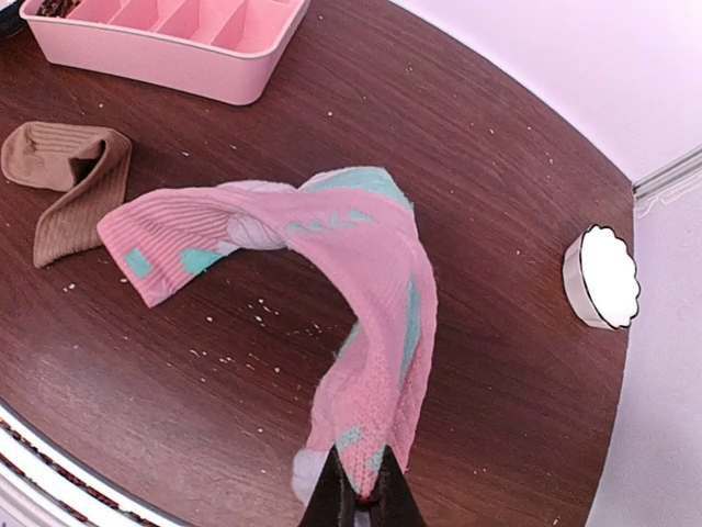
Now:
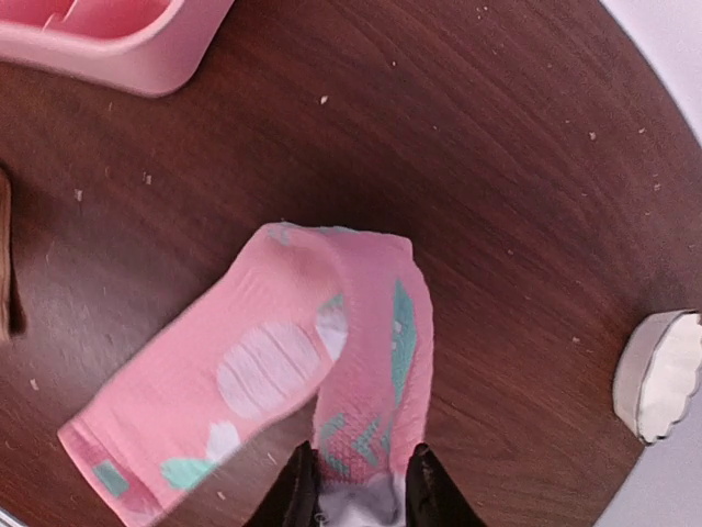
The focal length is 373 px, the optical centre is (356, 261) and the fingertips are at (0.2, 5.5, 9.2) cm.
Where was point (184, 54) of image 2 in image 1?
[261, 79]
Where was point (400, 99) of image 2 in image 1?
[371, 114]
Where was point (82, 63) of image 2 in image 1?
[206, 68]
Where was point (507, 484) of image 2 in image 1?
[508, 372]
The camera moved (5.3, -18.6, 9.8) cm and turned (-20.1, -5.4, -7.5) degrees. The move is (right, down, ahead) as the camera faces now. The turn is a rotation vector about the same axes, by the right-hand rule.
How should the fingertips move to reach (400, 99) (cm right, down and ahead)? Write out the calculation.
In image 1: (371, 114)
Lens distortion: small
Corrected for the turn = (371, 114) rotated by (20.1, 5.4, 7.5) degrees = (449, -66)
Parallax in y = -66 − 99 = -165 px
Pixels from centre = -66 − 261 = -327 px
Depth = (focal length × move down − pixels from centre × move ahead) / parallax = (373 × (-18.6) − (-327) × 9.8) / (-165) = (-6937.8 − (-3204.6)) / (-165) = -3733.2 / (-165) = 22.6 cm
Right of the camera ≈ 2.9 cm
Down from the camera ≈ -10.6 cm
Offset = (right, down, depth) − fingertips = (2.9, -10.6, 22.6) − (0.2, 5.5, 9.2) = (2.7, -16.1, 13.4) cm
Is that point where the fingertips would close? no
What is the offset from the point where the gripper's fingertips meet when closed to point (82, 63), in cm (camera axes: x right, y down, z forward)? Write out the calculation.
In image 1: (206, 68)
Lens distortion: large, but it has little effect on this depth
Corrected for the turn = (206, 68) rotated by (20.1, 5.4, 7.5) degrees = (249, -156)
Parallax in y = -156 − 63 = -219 px
Pixels from centre = -156 − 261 = -417 px
Depth = (focal length × move down − pixels from centre × move ahead) / parallax = (373 × (-18.6) − (-417) × 9.8) / (-219) = (-6937.8 − (-4086.6)) / (-219) = -2851.2 / (-219) = 13.0 cm
Right of the camera ≈ -13.4 cm
Down from the camera ≈ -9.7 cm
Offset = (right, down, depth) − fingertips = (-13.4, -9.7, 13.0) − (0.2, 5.5, 9.2) = (-13.6, -15.2, 3.8) cm
Is that point where the fingertips would close? no
